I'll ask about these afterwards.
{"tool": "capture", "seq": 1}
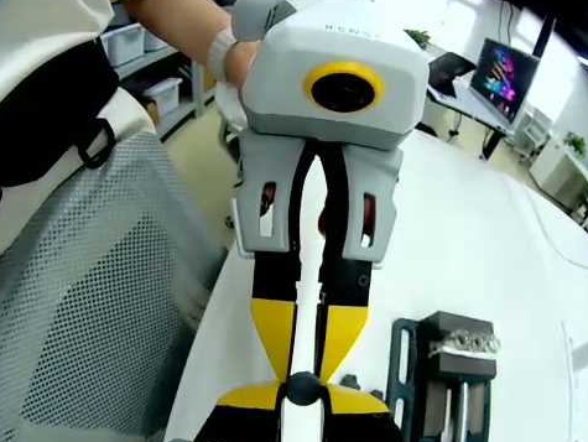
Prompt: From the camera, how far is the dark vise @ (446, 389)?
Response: 0.173 m

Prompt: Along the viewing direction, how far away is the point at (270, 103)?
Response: 0.101 m

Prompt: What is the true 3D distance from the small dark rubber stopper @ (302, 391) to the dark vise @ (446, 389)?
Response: 0.166 m

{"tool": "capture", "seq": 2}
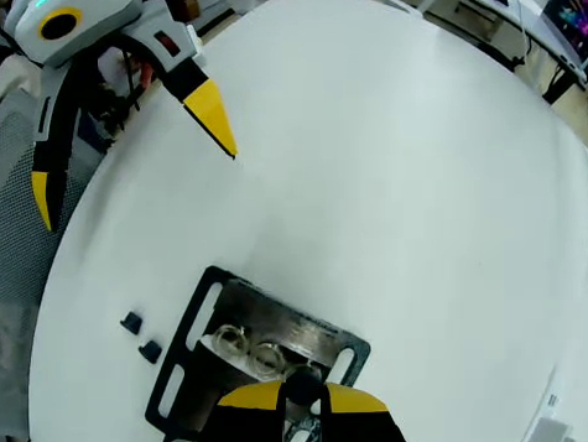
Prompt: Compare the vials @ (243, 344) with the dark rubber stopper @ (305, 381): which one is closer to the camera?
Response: the dark rubber stopper

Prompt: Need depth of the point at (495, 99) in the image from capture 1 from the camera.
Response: 0.562 m

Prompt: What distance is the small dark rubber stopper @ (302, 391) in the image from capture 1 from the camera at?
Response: 0.106 m

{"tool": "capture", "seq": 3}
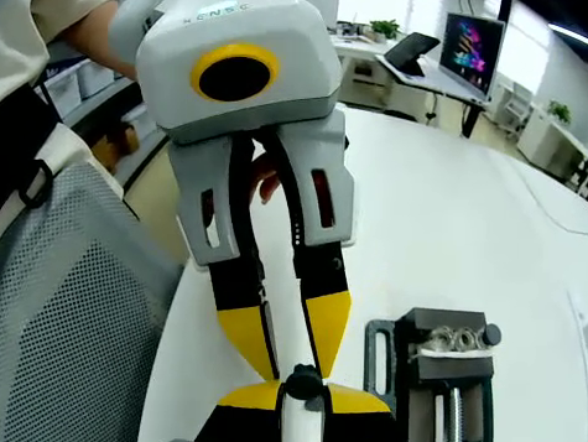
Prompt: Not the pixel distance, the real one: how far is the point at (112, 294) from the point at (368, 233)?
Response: 0.279 m

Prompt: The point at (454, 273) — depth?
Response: 0.263 m

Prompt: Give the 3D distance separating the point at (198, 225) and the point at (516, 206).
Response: 0.548 m

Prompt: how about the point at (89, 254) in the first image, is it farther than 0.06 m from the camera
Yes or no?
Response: yes

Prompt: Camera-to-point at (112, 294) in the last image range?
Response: 0.190 m

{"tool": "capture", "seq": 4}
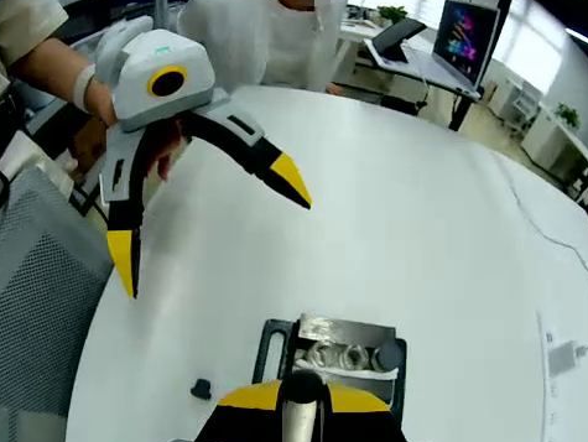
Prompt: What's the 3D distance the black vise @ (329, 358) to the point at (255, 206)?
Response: 0.200 m

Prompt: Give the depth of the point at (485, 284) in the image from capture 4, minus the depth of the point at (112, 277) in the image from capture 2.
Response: 0.081 m

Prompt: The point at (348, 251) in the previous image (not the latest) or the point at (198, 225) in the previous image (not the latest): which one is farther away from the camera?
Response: the point at (348, 251) in the previous image (not the latest)

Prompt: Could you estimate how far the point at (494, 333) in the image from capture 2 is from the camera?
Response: 0.171 m

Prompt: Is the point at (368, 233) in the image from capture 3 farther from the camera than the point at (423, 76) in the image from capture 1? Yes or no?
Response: yes

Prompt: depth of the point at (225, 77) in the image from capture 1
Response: 0.182 m

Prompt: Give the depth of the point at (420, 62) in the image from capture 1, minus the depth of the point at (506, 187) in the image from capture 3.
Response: -0.346 m

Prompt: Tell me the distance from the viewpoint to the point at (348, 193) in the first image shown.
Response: 0.129 m

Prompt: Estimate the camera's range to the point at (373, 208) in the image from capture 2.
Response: 0.207 m

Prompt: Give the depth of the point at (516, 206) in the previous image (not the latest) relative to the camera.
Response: 0.379 m

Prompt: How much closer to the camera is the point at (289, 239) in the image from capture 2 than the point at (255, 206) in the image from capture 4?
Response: 0.114 m

